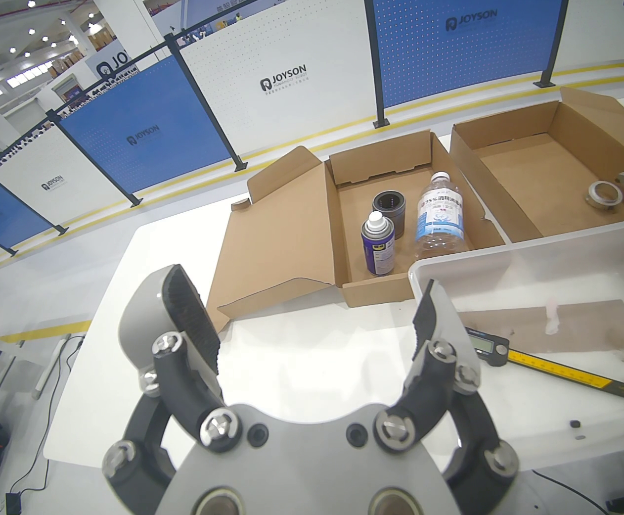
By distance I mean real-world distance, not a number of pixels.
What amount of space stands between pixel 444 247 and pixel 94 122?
10.776 ft

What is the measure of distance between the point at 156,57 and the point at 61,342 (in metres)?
2.485

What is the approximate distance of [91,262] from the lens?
2.415 m

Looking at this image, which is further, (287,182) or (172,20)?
(172,20)

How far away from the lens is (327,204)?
426 millimetres

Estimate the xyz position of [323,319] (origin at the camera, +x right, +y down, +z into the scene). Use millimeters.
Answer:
(18, 98, 367)

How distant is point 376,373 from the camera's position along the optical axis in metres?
0.302

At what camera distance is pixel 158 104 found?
213.6cm

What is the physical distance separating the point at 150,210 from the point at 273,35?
2.149m

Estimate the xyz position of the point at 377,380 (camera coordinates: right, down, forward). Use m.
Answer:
(0.084, 0.158, 0.296)

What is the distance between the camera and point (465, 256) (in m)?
0.262

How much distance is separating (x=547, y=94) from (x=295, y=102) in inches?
85.13

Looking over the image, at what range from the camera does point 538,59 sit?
6.149 ft

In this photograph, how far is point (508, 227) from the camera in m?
0.357

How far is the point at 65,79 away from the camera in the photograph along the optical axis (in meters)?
2.663

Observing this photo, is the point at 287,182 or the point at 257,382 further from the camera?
the point at 287,182

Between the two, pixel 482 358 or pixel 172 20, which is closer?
pixel 482 358

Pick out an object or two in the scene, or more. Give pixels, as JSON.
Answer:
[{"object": "ring", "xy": [605, 194]}]
